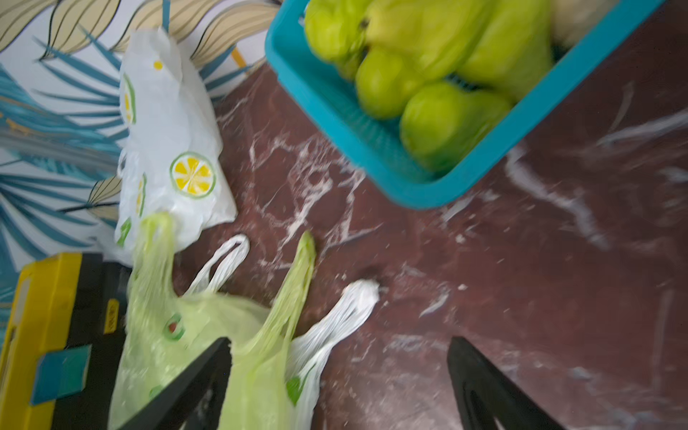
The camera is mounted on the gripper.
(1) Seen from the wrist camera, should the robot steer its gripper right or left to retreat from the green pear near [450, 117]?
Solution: left
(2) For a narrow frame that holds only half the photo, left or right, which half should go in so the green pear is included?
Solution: right
